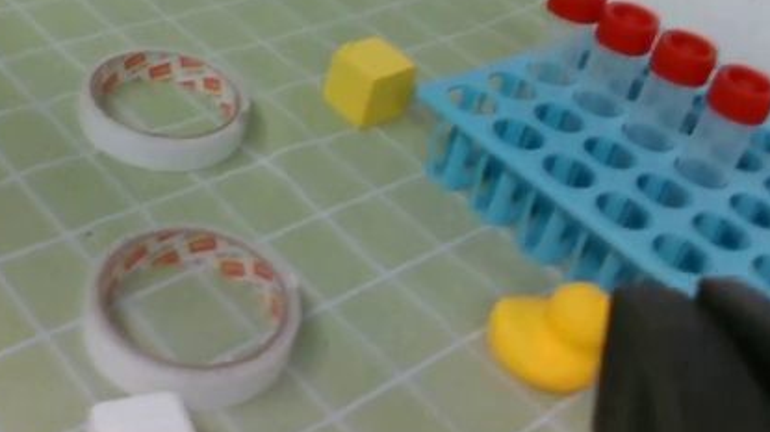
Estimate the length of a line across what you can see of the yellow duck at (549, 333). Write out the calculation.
True size ≈ 3.9 cm
Opposite edges: (549, 299), (549, 390)
Size in the image = 390 - 299 = 91 px
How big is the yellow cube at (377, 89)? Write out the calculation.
True size ≈ 5.4 cm
Opposite edges: (336, 53), (403, 111)
Size in the image = √((403 - 336)² + (111 - 53)²) = 89 px
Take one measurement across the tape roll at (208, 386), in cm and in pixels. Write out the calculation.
True size ≈ 9.2 cm
Opposite edges: (87, 289), (292, 342)
Size in the image = √((292 - 87)² + (342 - 289)²) = 212 px
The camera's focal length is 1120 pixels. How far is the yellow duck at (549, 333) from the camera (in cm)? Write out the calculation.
Depth = focal length × true size / size in the image = 1120 × 3.9 / 91 = 48.0 cm
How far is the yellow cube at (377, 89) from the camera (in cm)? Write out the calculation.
Depth = focal length × true size / size in the image = 1120 × 5.4 / 89 = 68.0 cm
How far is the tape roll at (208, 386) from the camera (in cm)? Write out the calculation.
Depth = focal length × true size / size in the image = 1120 × 9.2 / 212 = 48.6 cm
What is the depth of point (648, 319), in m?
0.102
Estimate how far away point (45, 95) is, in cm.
63.8
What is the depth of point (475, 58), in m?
0.742
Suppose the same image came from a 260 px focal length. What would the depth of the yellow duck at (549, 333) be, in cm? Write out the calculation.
Depth = focal length × true size / size in the image = 260 × 3.9 / 91 = 11.1 cm
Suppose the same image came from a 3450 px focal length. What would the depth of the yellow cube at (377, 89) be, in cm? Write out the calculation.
Depth = focal length × true size / size in the image = 3450 × 5.4 / 89 = 209.3 cm
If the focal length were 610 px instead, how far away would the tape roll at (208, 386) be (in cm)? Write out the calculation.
Depth = focal length × true size / size in the image = 610 × 9.2 / 212 = 26.5 cm
